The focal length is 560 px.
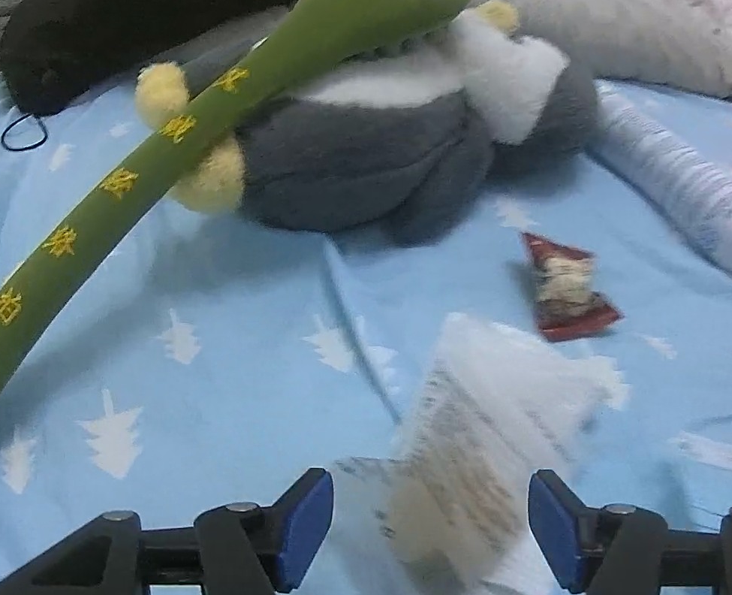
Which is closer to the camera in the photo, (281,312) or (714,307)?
(281,312)

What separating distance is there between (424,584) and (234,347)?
0.468 feet

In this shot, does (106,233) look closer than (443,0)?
Yes

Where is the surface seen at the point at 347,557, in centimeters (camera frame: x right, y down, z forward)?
(-0.8, 9.5, 19.2)

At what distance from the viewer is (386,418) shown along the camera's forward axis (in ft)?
0.79

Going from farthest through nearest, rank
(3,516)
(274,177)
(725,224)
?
1. (725,224)
2. (274,177)
3. (3,516)

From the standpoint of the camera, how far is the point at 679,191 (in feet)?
1.20

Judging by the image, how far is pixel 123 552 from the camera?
0.260 ft

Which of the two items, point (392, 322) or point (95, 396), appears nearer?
point (95, 396)

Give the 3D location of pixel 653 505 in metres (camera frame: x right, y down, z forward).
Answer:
(0.123, 0.089, 0.208)

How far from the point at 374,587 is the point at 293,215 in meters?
0.18

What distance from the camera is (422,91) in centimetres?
31.2

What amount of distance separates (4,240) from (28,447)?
0.551 ft

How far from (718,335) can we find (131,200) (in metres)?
0.33

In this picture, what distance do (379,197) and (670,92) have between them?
0.52 m

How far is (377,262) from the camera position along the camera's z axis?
314 millimetres

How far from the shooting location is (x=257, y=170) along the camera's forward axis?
10.57 inches

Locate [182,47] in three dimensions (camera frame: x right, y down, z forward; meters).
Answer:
(-0.185, -0.248, 0.498)

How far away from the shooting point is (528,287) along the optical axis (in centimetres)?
31.1

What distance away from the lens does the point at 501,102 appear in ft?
1.10

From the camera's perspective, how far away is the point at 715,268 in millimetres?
345

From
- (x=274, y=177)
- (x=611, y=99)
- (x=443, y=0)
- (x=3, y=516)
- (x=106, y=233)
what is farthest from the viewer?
(x=611, y=99)

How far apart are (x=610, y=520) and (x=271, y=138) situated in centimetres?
23.4
